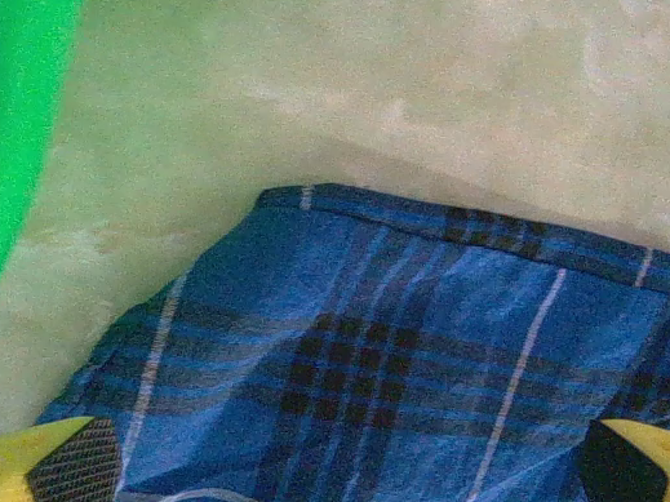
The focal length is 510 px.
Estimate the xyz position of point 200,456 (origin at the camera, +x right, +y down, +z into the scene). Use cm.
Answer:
(-4.2, 6.4, 15.9)

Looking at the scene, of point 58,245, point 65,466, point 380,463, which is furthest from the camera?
point 380,463

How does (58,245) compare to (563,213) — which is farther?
(563,213)

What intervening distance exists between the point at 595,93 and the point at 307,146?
0.100m

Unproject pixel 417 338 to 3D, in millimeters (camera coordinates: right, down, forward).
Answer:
(27, 29, 168)

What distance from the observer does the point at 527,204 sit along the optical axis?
0.173 m

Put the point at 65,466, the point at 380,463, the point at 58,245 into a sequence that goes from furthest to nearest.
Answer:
1. the point at 380,463
2. the point at 58,245
3. the point at 65,466

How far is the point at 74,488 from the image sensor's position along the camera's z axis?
0.081 m

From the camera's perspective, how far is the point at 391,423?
0.549 ft

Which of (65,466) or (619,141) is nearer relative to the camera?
(65,466)

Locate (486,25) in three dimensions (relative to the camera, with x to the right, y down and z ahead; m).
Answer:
(0.047, -0.070, 0.157)

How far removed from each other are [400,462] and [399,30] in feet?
0.455

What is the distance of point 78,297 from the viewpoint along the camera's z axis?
0.150 meters

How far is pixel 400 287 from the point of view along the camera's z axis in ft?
0.532

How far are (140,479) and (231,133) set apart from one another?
107 millimetres

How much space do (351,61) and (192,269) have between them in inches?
3.01

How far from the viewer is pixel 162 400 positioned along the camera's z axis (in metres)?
0.140

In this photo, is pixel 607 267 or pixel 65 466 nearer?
pixel 65 466

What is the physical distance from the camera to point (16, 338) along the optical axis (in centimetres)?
14.9

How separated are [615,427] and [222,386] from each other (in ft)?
0.338

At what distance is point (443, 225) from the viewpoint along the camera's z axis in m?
0.153

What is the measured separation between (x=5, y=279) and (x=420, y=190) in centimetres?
12.6

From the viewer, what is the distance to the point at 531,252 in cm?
16.8
